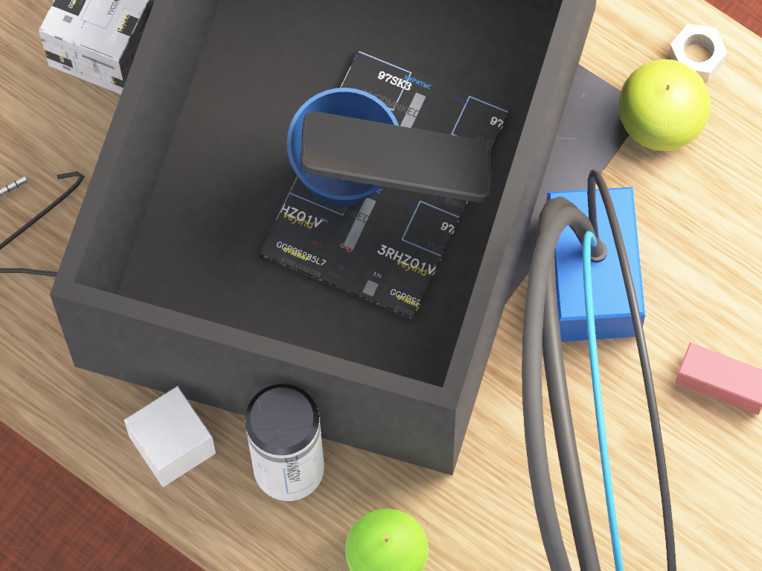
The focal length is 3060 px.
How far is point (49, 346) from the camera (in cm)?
233.9
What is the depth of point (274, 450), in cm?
217.2
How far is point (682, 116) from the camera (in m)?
2.330
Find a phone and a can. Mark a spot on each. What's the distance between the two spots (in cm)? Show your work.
Phone: pixel (395, 157), depth ≈ 225.0 cm
Can: pixel (285, 442), depth ≈ 217.2 cm
Difference across the image ≈ 22.0 cm
Depth difference = 225.0 - 217.2 = 7.8 cm
Distance = sqrt(difference across the image^2 + depth difference^2) = sqrt(22.0^2 + 7.8^2) = 23.3 cm
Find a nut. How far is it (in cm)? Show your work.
Pixel: (702, 39)
Opposite edges: (679, 34), (723, 63)
Span in pixels = sqrt((723 - 679)^2 + (63 - 34)^2) = 53 px
Physical span ≈ 4.2 cm
Distance = focal length * physical span / span in pixels = 3060 * 4.2 / 53 = 242.5 cm
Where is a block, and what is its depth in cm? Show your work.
Pixel: (170, 436)
Opposite edges: (149, 404), (191, 468)
Span in pixels = sqrt((191 - 149)^2 + (468 - 404)^2) = 77 px
Physical span ≈ 6.0 cm
Distance = focal length * physical span / span in pixels = 3060 * 6.0 / 77 = 238.4 cm
